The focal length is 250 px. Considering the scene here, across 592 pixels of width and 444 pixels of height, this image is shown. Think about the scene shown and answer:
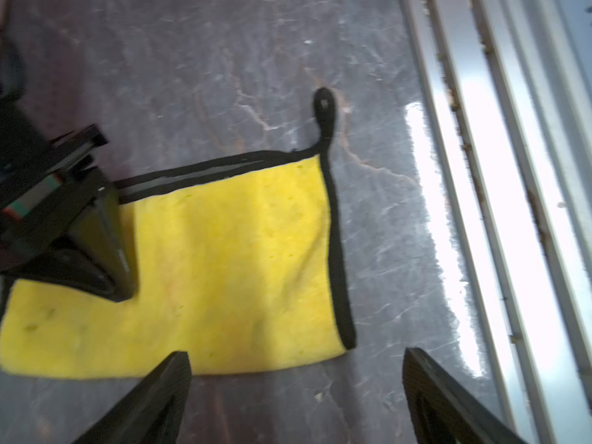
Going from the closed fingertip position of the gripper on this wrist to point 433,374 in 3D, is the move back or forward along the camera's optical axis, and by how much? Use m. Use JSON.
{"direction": "back", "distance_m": 0.018}

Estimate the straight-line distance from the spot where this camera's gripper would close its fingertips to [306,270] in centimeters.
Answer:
8.3

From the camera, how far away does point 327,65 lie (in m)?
0.20

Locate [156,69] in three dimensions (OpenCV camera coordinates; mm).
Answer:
(-136, -140, 242)

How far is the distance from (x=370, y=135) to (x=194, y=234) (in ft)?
0.51

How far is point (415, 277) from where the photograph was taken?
16.9 cm

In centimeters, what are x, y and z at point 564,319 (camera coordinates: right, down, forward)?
(16.2, 5.5, 14.9)

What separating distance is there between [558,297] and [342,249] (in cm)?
13.2

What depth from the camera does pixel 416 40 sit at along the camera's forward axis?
0.623 feet

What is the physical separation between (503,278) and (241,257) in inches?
6.96

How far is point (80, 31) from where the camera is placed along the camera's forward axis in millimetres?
272

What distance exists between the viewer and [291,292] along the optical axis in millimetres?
174

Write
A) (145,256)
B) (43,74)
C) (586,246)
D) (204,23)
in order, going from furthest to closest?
(43,74), (204,23), (145,256), (586,246)

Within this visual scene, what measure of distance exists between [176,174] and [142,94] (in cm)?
8.9

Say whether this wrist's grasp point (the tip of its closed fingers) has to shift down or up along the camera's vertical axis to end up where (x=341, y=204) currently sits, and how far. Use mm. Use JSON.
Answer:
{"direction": "up", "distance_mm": 62}

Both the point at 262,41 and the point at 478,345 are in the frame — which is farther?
the point at 262,41

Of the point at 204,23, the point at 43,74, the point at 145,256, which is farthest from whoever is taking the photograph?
the point at 43,74

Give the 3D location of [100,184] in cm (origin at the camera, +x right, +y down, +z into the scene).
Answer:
(-11.7, -2.1, 14.8)

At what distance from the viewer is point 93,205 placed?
144 millimetres

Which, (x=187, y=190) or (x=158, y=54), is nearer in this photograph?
(x=187, y=190)

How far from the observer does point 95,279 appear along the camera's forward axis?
0.17 m

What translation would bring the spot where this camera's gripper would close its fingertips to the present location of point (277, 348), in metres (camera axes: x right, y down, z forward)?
(-0.013, 0.031, 0.074)

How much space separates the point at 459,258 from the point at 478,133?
0.08 m

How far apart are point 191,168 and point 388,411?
22.9 cm

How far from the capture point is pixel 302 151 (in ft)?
0.65

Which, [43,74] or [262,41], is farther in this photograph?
[43,74]

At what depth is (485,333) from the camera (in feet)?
0.52
